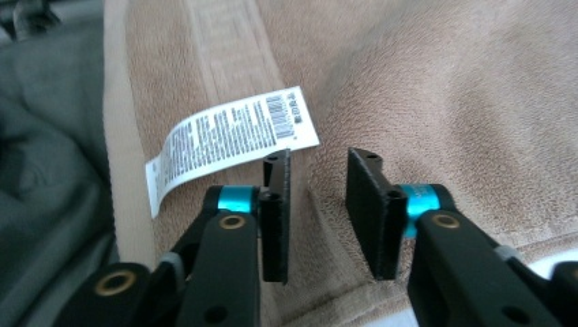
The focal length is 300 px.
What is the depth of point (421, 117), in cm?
15.9
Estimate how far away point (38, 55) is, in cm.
29.7
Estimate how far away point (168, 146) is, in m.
0.16
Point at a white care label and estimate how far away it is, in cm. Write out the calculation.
Location: (232, 139)
Edge pixels: (146, 178), (305, 107)
Span in pixels = √((305 - 146)² + (178 - 107)²) = 174 px
Actual span ≈ 9.3 cm
Depth = focal length · actual span / span in pixels = 300 · 9.3 / 174 = 16.0 cm
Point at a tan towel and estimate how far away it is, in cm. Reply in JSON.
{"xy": [436, 87], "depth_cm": 16.7}
